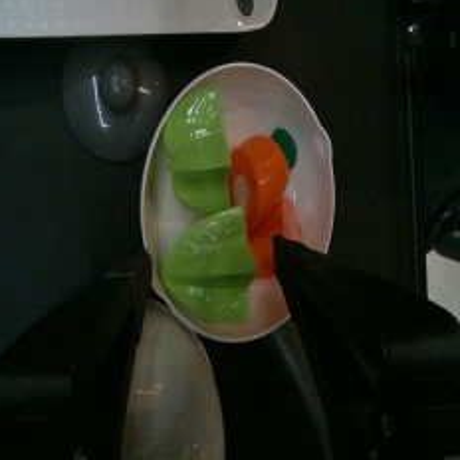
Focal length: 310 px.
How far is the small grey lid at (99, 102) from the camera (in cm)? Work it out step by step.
True size ≈ 5.0 cm
Opposite edges: (64, 102), (165, 102)
Size in the image = 165 − 64 = 101 px
Depth = focal length × true size / size in the image = 310 × 5.0 / 101 = 15.3 cm
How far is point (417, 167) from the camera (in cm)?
26.2
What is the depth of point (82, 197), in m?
0.167
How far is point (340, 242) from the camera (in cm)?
23.8
